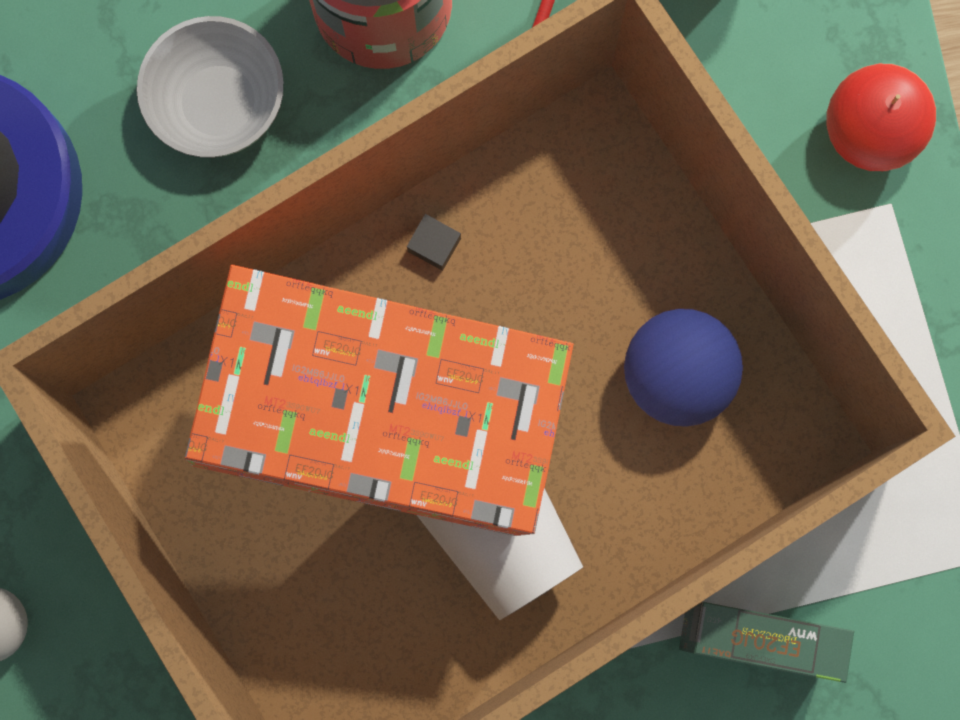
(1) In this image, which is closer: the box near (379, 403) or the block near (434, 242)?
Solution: box
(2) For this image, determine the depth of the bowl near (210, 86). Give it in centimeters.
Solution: 94.5
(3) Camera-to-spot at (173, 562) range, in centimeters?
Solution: 90.1
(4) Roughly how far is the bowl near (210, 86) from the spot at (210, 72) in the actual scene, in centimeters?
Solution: 0.9
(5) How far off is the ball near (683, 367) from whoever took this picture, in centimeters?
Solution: 85.0
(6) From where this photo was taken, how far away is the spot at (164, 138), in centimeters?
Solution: 91.2
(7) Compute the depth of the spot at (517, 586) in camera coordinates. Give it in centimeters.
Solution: 83.3
